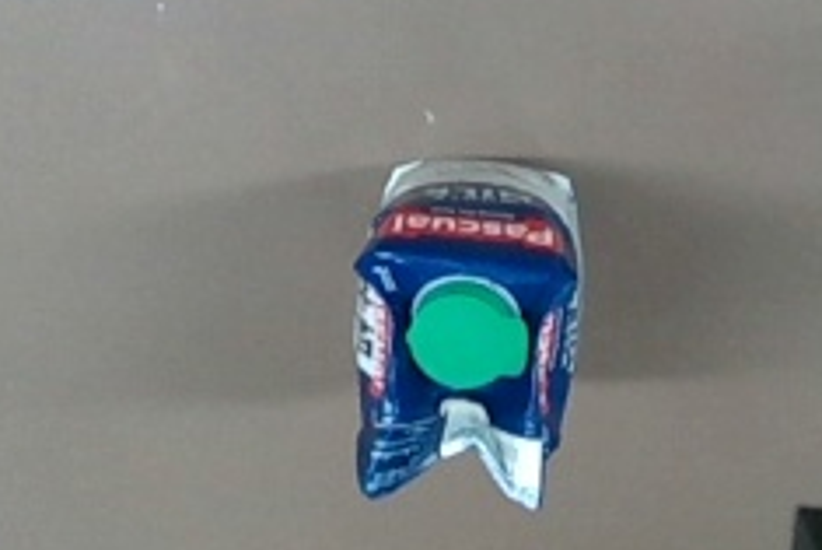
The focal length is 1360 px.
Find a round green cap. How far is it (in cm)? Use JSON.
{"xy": [470, 338], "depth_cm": 40.0}
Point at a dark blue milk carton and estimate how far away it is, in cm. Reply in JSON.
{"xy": [470, 267], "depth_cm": 40.6}
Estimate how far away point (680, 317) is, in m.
0.595
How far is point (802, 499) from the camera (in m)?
0.604
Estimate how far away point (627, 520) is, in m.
0.606
